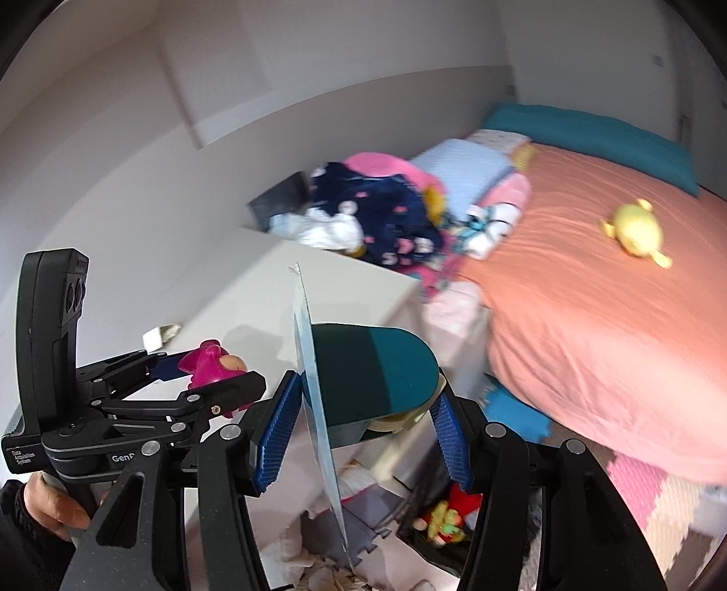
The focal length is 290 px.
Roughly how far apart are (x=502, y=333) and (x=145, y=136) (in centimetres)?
92.3

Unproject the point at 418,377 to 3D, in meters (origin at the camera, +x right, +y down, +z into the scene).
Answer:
(0.022, 0.033, 0.108)

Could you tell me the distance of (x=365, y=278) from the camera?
344 millimetres

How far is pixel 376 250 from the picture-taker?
0.545 meters

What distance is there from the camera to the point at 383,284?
0.327 m

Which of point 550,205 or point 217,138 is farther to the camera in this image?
point 550,205

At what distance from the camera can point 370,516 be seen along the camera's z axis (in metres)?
0.686

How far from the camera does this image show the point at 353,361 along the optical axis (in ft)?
0.362

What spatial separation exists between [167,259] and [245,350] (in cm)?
36.4

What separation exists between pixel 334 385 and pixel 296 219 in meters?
0.601

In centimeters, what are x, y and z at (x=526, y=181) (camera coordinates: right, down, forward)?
(56.3, -39.7, 81.1)

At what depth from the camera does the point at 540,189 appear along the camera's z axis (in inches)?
33.99

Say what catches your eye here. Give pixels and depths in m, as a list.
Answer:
- blister pack (363, 378): 0.106 m

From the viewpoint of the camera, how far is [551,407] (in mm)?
639

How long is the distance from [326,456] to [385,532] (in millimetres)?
859

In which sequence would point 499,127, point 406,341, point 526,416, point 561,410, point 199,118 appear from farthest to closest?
point 499,127, point 526,416, point 561,410, point 199,118, point 406,341

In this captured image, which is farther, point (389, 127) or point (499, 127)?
point (499, 127)

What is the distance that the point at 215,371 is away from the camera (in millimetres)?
146
